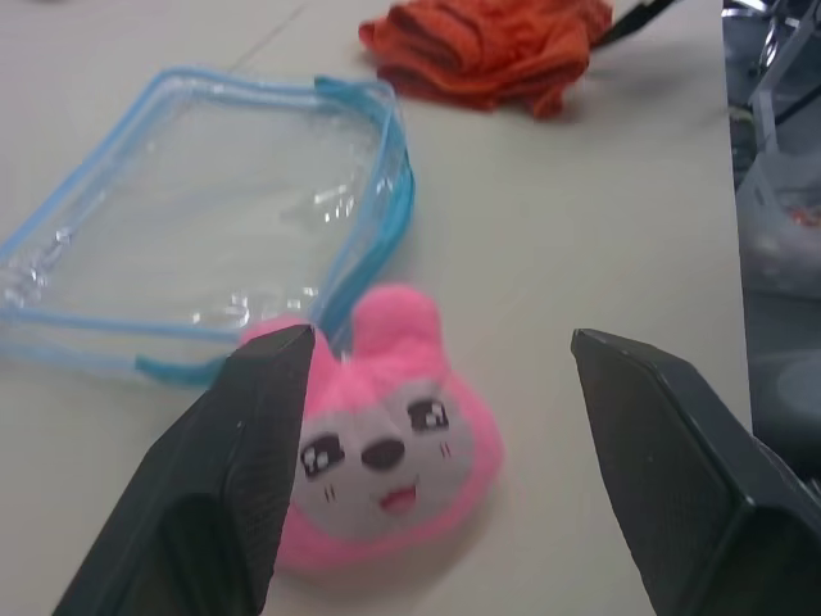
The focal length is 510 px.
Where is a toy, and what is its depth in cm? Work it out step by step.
Pixel: (400, 445)
Opposite edges: (381, 554), (426, 296)
Size in pixels = sqrt((426 - 381)^2 + (554 - 296)^2) = 262 px
Real size: about 10.0 cm
Distance from the camera = focal length * real size / size in pixels = 510 * 10.0 / 262 = 19.5 cm
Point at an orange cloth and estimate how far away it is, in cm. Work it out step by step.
Pixel: (480, 54)
Opposite edges: (379, 59), (588, 59)
Size in pixels = 588 - 379 = 209 px
Real size: about 17.2 cm
Distance from the camera = focal length * real size / size in pixels = 510 * 17.2 / 209 = 42.0 cm
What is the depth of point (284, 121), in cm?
38.3
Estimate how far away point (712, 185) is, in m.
0.333
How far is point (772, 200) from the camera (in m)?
1.034
